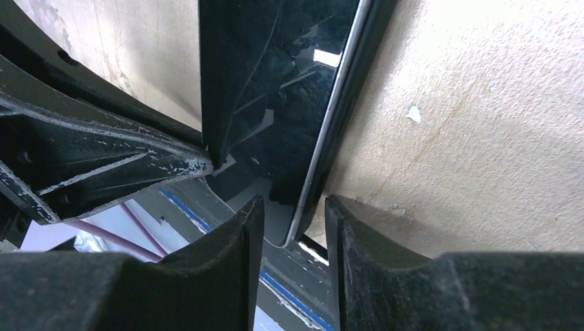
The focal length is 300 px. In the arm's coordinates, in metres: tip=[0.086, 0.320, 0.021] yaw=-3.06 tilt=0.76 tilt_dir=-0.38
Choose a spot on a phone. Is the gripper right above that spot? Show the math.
Phone: at (288, 49)
Going straight down, the gripper lands at: (294, 201)
Gap right in the picture ~ -0.001 m
Gap up in the picture ~ 0.071 m
Picture right, in the arm's axes = (cos(yaw), sin(yaw)) = (cos(-3.06), sin(-3.06)) = (-0.997, -0.082)
Picture up, in the arm's axes = (-sin(yaw), cos(yaw)) = (0.082, -0.997)
Move = gap right * picture right + gap up * picture up = -0.001 * (-0.997, -0.082) + 0.071 * (0.082, -0.997) = (0.007, -0.071) m
Goal = tip + move = (0.086, 0.320) + (0.007, -0.071) = (0.093, 0.249) m
Length of the move = sqrt(0.007**2 + (-0.071)**2) = 0.071 m
Lined up (within 0.02 m)? 0.071 >= 0.02, so no
